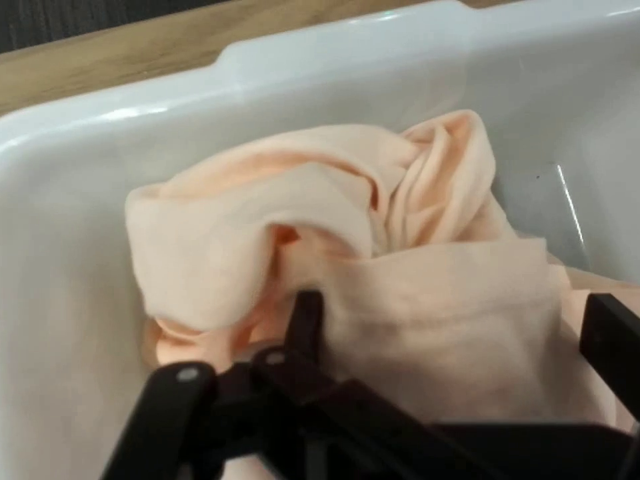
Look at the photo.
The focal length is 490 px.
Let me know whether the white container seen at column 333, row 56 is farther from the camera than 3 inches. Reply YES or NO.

YES.

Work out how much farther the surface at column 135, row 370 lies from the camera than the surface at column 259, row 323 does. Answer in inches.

2.1

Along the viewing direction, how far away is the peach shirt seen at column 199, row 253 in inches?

5.8

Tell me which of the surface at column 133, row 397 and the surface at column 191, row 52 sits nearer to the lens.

surface at column 133, row 397

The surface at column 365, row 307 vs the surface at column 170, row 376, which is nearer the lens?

surface at column 170, row 376

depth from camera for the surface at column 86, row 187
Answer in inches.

6.4

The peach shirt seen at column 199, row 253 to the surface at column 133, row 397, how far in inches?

3.6

